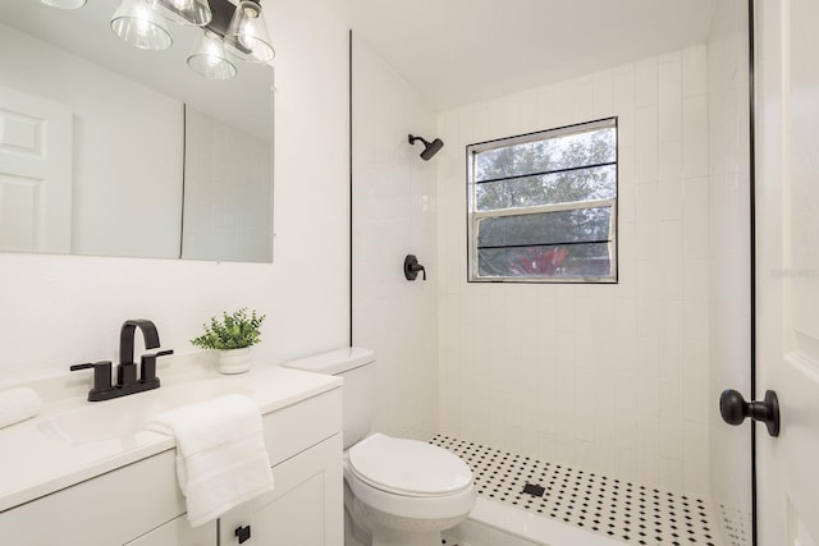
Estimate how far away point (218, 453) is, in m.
0.762
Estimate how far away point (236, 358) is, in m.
1.192
